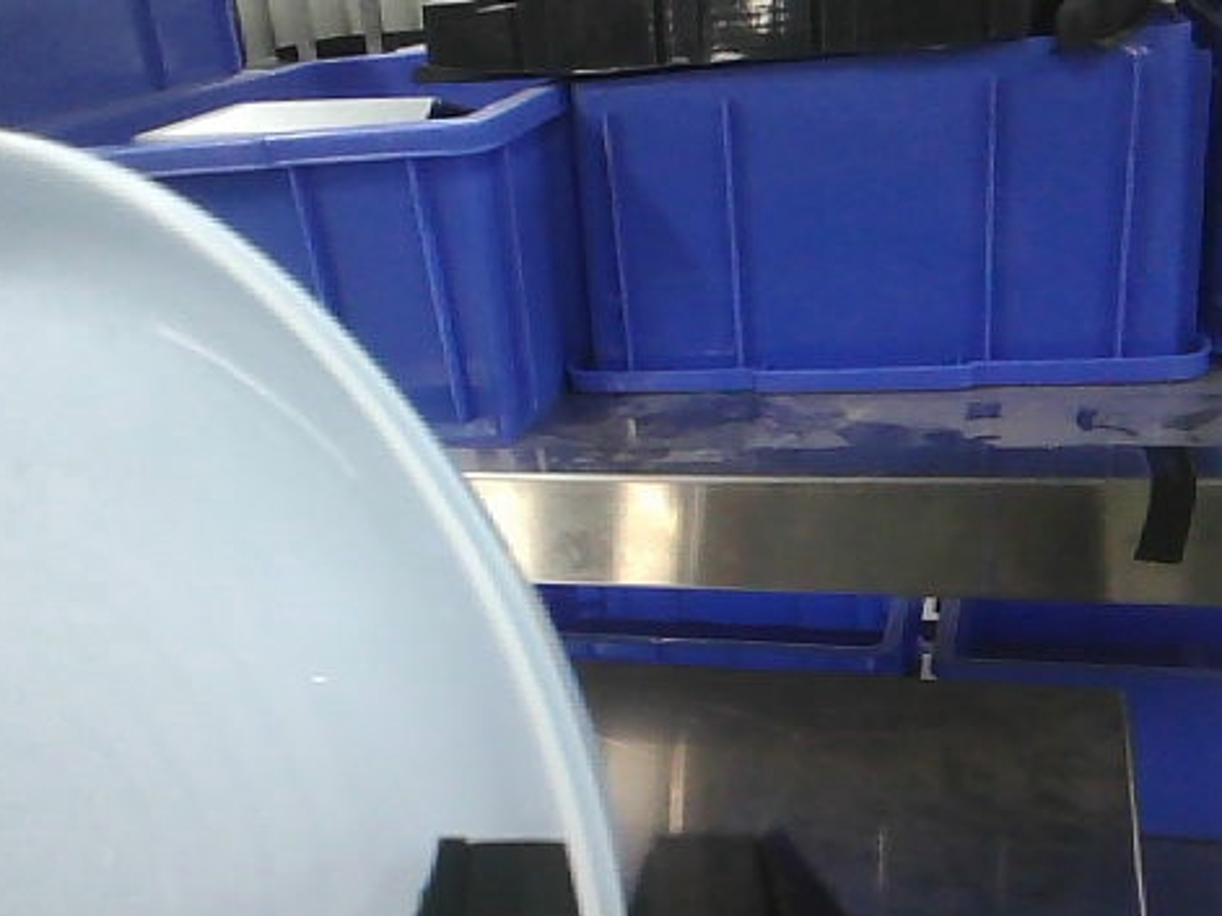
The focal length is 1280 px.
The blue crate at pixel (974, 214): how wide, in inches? About 6.7 in, judging by the image.
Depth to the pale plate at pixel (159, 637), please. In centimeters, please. That's 15.8 cm.
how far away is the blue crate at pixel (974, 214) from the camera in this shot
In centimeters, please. It's roughly 68.1 cm from the lens.
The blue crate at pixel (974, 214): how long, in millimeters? Best guess, 322 mm.
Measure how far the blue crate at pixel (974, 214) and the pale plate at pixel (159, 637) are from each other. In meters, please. It's about 0.613 m.
